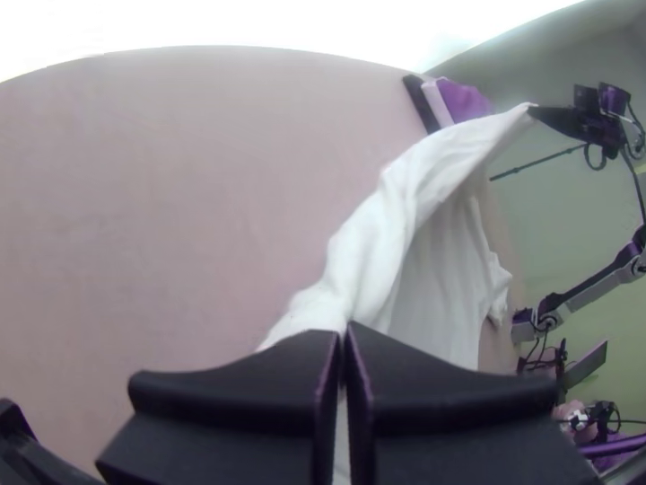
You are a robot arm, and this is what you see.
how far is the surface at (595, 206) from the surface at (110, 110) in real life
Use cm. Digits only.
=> 216.4
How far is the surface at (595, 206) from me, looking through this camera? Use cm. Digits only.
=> 134.1
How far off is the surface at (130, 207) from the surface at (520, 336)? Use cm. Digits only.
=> 79.4
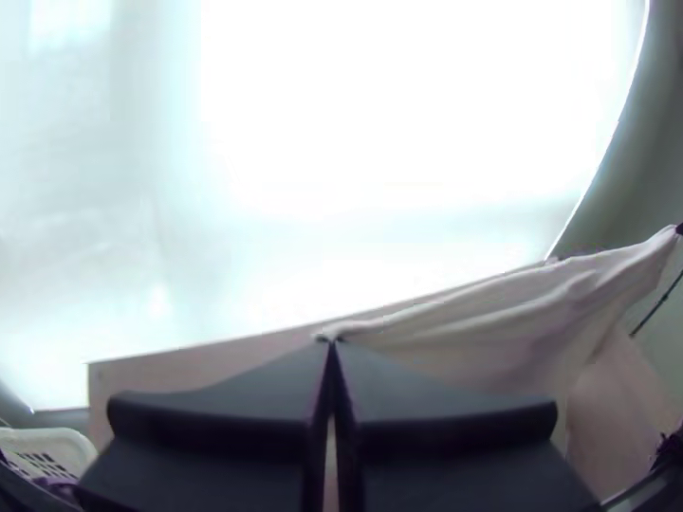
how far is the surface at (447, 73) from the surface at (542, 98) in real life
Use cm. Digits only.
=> 32.8
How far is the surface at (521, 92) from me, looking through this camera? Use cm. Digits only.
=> 57.1
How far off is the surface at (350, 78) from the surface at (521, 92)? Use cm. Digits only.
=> 41.9
